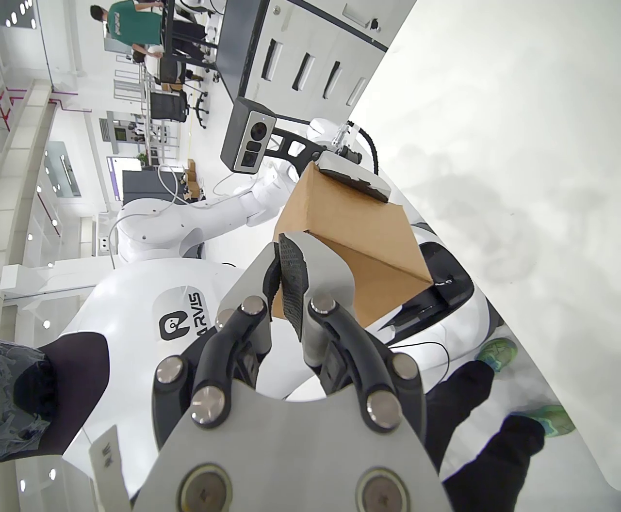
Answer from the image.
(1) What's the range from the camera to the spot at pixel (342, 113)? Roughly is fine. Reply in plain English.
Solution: 110 centimetres, roughly.
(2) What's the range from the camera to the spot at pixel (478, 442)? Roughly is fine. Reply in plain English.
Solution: 109 centimetres, roughly.
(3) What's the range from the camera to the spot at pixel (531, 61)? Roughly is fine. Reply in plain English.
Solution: 35 centimetres, roughly.
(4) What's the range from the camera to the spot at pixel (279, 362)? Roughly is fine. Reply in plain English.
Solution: 33 centimetres, roughly.
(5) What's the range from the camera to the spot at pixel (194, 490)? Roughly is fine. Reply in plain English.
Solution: 4 centimetres, roughly.
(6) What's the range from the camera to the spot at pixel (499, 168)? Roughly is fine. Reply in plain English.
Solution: 42 centimetres, roughly.
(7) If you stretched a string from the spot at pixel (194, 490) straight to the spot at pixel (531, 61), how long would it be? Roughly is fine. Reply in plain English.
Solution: About 64 centimetres apart.
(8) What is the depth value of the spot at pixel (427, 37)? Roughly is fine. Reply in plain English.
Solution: Close to 49 centimetres.
